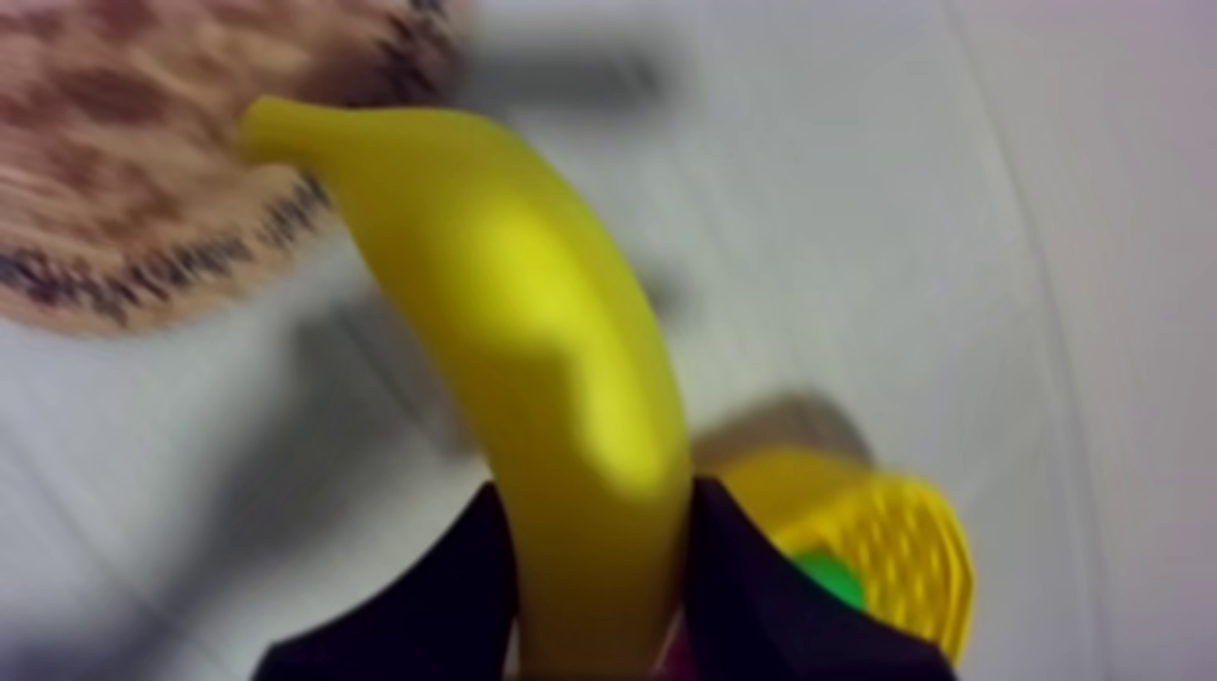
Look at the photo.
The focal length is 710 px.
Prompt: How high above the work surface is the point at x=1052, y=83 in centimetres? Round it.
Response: Its height is 4 cm.

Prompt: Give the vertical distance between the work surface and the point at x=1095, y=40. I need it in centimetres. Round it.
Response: It's 8 cm up.

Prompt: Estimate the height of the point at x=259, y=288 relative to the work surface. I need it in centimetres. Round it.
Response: It's 0 cm up.

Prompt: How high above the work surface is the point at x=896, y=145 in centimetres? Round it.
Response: Its height is 0 cm.

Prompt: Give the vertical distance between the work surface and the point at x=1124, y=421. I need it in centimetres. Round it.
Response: It's 4 cm up.

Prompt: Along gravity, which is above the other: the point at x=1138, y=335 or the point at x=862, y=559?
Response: It's the point at x=1138, y=335.

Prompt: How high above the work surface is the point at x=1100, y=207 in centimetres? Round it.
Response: It's 5 cm up.

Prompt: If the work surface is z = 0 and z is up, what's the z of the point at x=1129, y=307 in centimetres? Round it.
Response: It's 5 cm up.

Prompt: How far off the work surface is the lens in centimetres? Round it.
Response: It's 30 cm up.

